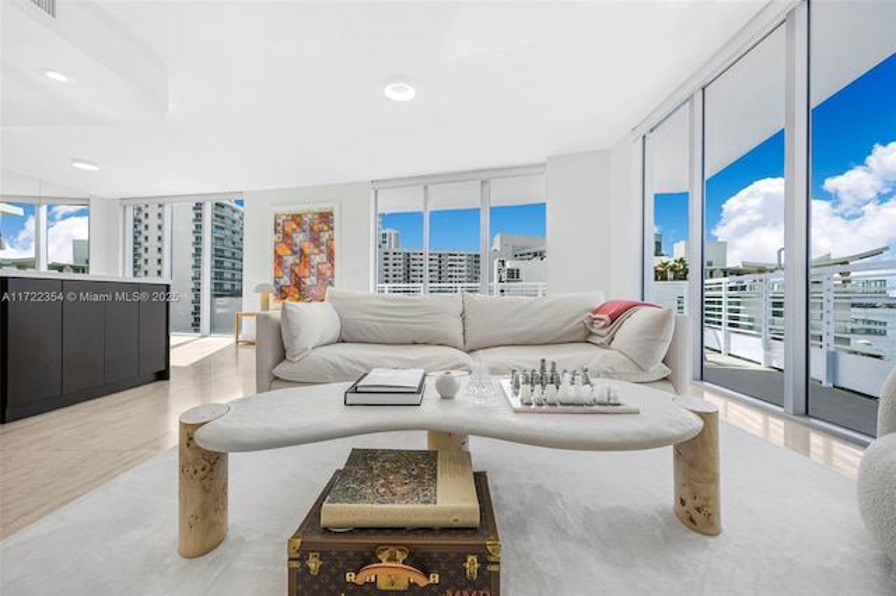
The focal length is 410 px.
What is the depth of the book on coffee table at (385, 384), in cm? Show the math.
Opposite edges: (344, 391), (424, 391)
Actual size ~ 24.0 cm
Apparent size = 424 - 344 = 80 px
Depth = focal length * actual size / apparent size = 410 * 24.0 / 80 = 123.0 cm
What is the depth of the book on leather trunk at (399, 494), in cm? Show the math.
Opposite edges: (322, 503), (478, 499)
Actual size ~ 36.6 cm
Apparent size = sqrt((478 - 322)**2 + (503 - 499)**2) = 156 px
Depth = focal length * actual size / apparent size = 410 * 36.6 / 156 = 96.2 cm
